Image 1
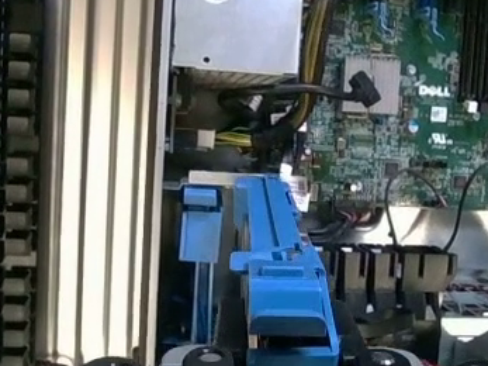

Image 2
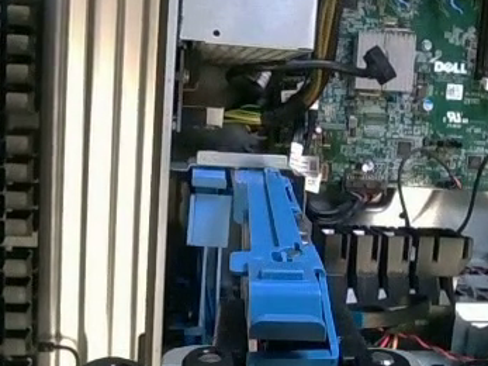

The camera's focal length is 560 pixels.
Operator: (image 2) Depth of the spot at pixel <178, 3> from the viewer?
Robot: 242 mm
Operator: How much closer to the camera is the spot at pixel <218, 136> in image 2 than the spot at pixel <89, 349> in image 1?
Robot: 93 mm
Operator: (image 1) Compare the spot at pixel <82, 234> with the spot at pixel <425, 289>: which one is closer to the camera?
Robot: the spot at pixel <425, 289>
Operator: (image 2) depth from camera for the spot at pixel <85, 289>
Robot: 429 mm
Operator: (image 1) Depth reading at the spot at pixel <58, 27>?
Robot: 415 mm
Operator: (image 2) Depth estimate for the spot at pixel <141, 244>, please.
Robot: 427 mm
